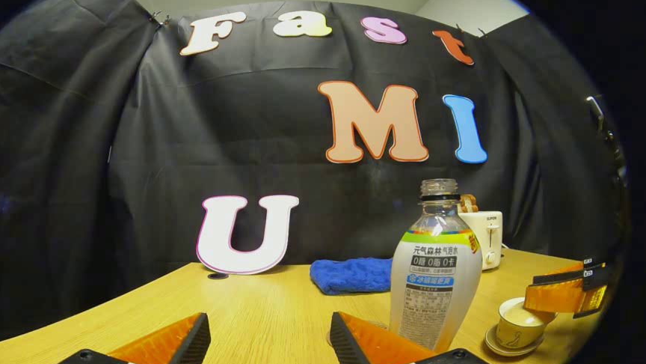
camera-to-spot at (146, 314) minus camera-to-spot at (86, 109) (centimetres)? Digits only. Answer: -20
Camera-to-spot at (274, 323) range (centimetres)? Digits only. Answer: 32
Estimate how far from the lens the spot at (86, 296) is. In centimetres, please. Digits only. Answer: 39
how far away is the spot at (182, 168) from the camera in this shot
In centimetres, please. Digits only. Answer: 68
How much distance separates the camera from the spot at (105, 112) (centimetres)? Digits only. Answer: 55
